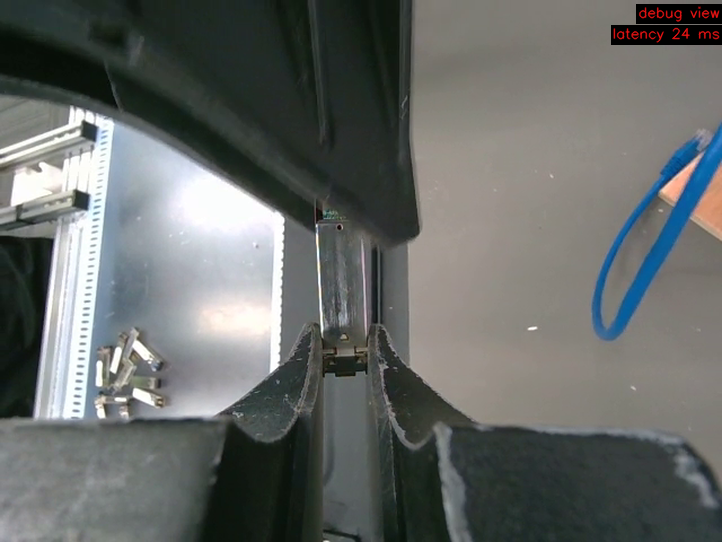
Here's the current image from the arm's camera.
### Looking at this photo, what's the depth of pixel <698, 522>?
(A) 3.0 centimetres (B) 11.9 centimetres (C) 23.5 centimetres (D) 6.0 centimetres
A

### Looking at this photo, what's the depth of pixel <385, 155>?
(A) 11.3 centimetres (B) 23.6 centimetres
A

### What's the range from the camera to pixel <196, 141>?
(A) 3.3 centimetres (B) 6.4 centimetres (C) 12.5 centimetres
C

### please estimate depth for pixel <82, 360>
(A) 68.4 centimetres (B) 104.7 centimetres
A

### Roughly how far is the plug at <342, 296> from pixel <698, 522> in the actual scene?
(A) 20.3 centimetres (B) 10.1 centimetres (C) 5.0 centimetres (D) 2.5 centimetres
B

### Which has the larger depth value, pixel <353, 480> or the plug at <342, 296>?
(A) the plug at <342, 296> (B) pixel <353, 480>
B

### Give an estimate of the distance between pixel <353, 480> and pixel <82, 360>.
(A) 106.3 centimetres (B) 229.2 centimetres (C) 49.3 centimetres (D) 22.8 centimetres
C

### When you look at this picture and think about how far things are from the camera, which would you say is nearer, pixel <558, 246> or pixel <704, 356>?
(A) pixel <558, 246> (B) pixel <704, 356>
B

